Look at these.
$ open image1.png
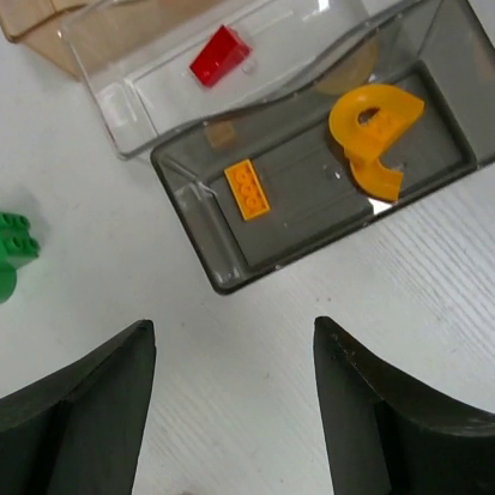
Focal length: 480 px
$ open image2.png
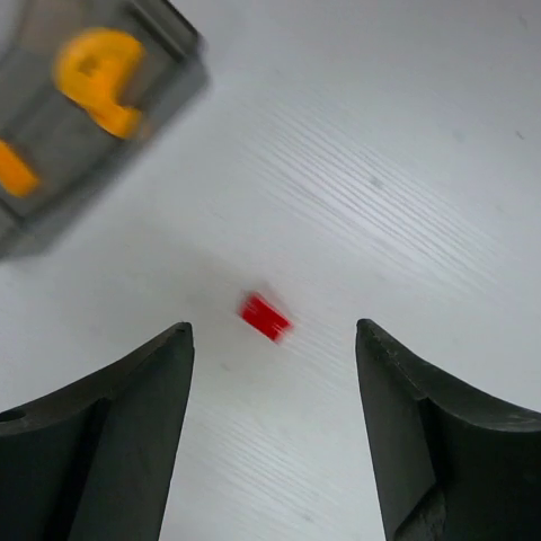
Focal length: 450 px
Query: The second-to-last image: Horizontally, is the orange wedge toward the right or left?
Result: right
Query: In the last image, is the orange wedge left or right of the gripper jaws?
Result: left
